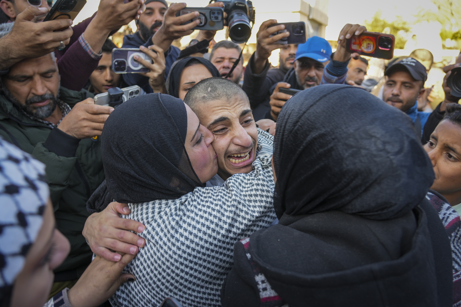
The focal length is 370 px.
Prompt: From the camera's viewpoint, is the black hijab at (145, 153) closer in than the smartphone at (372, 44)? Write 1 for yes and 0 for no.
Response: 1

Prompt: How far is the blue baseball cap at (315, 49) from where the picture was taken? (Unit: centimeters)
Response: Approximately 170.7 cm.

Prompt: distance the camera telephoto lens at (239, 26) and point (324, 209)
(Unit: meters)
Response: I'd say 0.889 m.

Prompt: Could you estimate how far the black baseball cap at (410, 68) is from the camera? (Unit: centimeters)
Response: It's 162.9 cm away.

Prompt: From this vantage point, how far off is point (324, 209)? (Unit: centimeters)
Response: The depth is 67.3 cm.

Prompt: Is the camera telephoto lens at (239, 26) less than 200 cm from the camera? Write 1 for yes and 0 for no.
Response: 1

